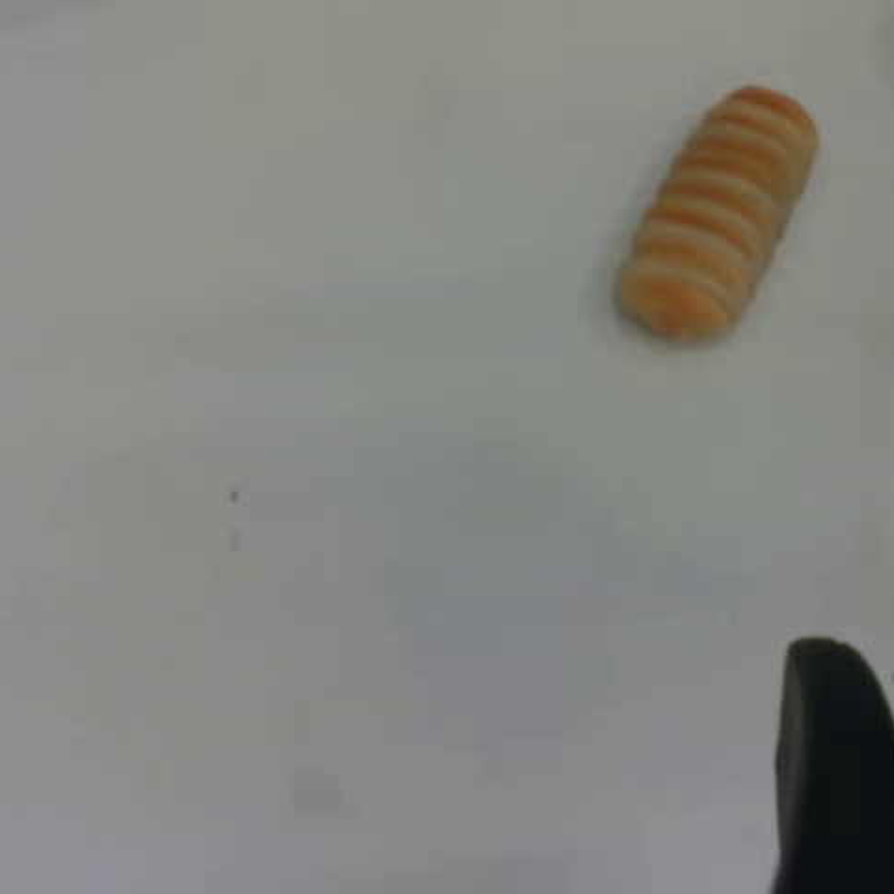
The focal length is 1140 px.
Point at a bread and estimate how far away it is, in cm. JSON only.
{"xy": [714, 224], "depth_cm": 53.7}
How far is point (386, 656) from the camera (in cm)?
47.8
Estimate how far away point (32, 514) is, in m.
0.499
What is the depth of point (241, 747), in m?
0.459
